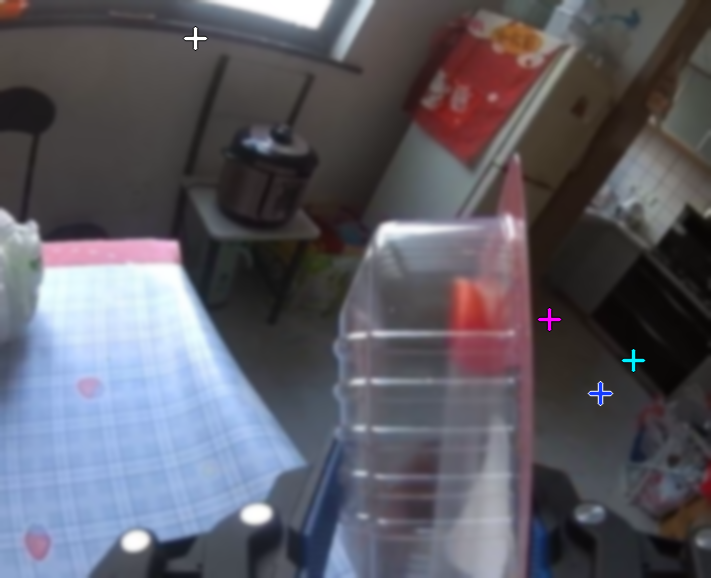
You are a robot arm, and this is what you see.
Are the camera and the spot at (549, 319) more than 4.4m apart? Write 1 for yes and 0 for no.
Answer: 0
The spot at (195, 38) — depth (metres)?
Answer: Around 1.02m.
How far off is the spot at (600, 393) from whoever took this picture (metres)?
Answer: Around 2.16m.
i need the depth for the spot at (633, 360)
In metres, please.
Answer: Around 2.59m.
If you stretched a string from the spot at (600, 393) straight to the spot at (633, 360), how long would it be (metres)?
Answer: Around 0.73m.
